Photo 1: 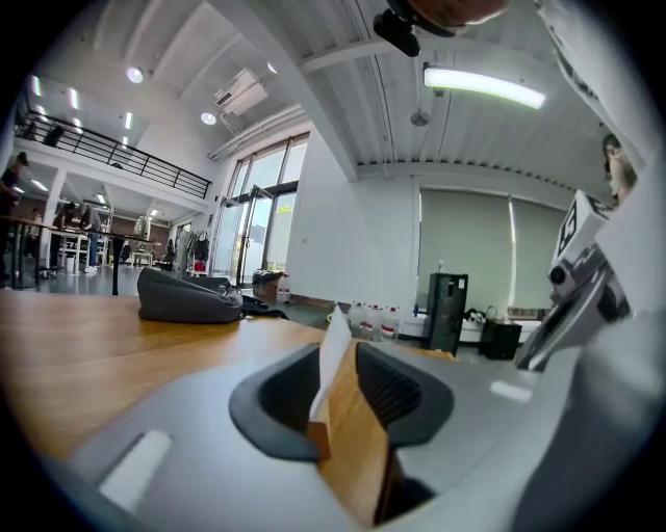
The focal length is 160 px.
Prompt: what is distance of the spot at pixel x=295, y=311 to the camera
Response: 2.32 metres

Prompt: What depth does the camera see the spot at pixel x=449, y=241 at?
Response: 2.26 metres

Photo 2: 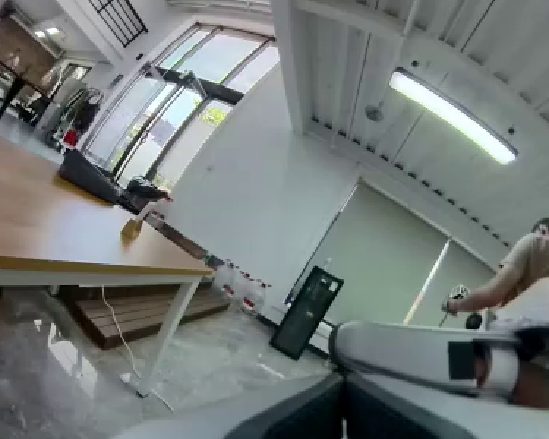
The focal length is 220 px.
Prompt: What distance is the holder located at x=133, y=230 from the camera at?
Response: 0.79 metres

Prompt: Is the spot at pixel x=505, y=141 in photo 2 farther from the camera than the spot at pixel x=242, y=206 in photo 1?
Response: no

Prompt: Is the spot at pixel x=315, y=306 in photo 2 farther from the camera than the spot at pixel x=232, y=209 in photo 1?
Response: no

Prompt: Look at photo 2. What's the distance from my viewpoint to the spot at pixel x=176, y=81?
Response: 4.68 metres

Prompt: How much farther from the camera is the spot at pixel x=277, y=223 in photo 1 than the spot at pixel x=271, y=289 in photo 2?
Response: 0.66 metres

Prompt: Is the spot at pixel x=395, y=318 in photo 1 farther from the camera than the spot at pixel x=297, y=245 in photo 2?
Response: no

